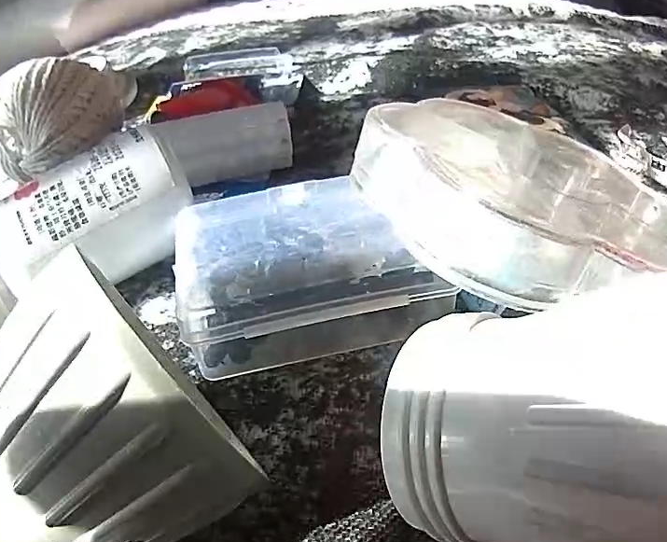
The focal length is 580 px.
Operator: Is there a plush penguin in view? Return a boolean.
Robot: false
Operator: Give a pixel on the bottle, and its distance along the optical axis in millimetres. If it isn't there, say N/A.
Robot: (78,208), 151 mm
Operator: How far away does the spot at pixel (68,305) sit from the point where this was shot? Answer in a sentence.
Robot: The spot at pixel (68,305) sits about 80 mm away.
